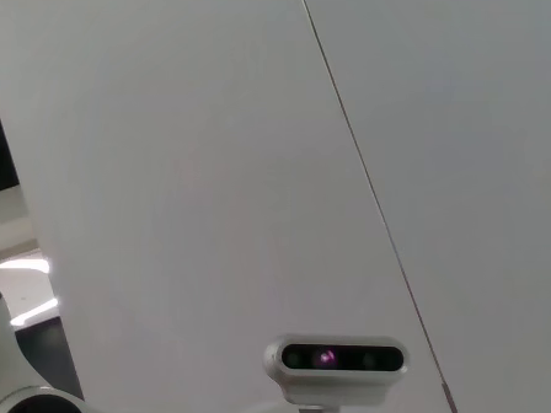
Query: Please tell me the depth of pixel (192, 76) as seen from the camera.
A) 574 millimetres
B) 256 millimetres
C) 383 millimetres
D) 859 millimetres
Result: D
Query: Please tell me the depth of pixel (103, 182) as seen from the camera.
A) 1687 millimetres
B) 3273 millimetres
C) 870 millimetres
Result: C
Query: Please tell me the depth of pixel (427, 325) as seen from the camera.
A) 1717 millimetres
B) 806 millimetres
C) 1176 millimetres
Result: B
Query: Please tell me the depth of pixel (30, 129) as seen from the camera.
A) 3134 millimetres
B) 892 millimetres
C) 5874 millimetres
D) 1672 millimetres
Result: B
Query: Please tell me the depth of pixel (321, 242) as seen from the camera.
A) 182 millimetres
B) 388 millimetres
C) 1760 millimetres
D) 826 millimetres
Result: D
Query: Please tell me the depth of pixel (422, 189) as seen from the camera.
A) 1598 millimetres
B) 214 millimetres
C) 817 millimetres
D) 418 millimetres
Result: C
